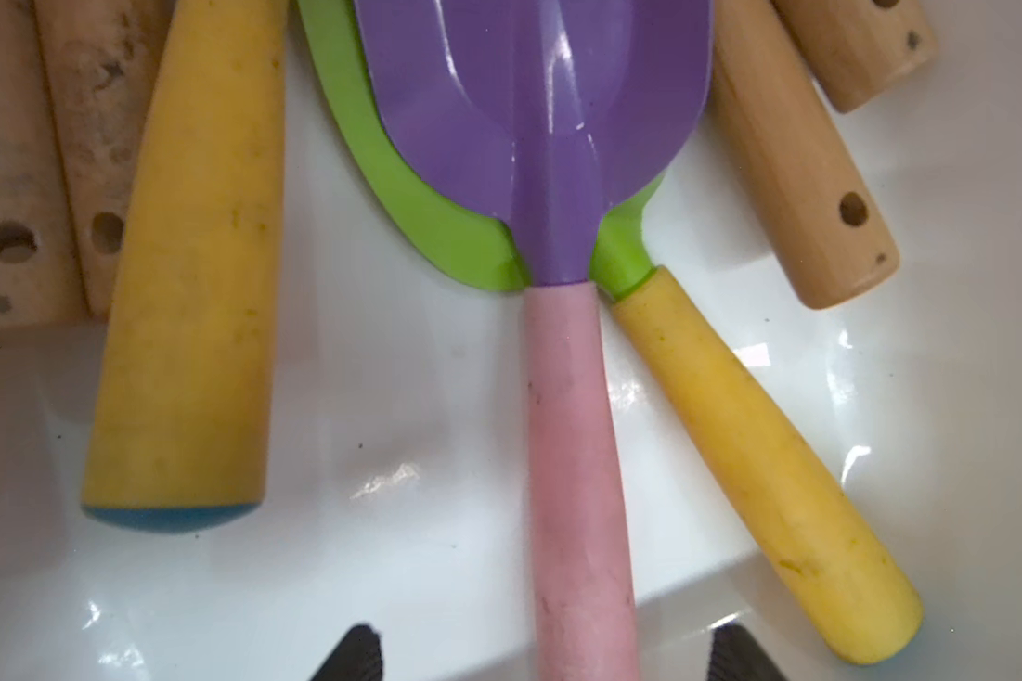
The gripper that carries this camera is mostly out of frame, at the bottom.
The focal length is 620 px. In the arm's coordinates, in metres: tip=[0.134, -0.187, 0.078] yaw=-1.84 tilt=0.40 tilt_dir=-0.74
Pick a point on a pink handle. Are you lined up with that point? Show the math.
Pink handle: at (586, 633)
Where the gripper would land: (495, 496)
Gap right in the picture ≈ 0.017 m
Gap up in the picture ≈ -0.020 m
Picture right, in the arm's axes = (cos(yaw), sin(yaw)) = (cos(-1.84), sin(-1.84)) = (-0.266, -0.964)
Picture up, in the arm's axes = (-sin(yaw), cos(yaw)) = (0.964, -0.266)
Move = gap right * picture right + gap up * picture up = 0.017 * (-0.266, -0.964) + (-0.020) * (0.964, -0.266) = (-0.024, -0.011) m
Target = tip + move = (0.134, -0.187) + (-0.024, -0.011) = (0.110, -0.198) m
Distance to move = sqrt((-0.024)^2 + (-0.011)^2) = 0.026 m
Lined up (within 0.02 m)? 0.026 >= 0.02, so no
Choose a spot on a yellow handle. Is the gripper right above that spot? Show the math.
Yellow handle: at (828, 556)
Where the gripper would land: (495, 496)
Gap right in the picture ≈ 0.071 m
Gap up in the picture ≈ -0.006 m
Picture right, in the arm's axes = (cos(yaw), sin(yaw)) = (cos(-1.84), sin(-1.84)) = (-0.266, -0.964)
Picture up, in the arm's axes = (-sin(yaw), cos(yaw)) = (0.964, -0.266)
Move = gap right * picture right + gap up * picture up = 0.071 * (-0.266, -0.964) + (-0.006) * (0.964, -0.266) = (-0.025, -0.067) m
Target = tip + move = (0.134, -0.187) + (-0.025, -0.067) = (0.109, -0.254) m
Distance to move = sqrt((-0.025)^2 + (-0.067)^2) = 0.072 m
Lined up (within 0.02 m)? 0.072 >= 0.02, so no
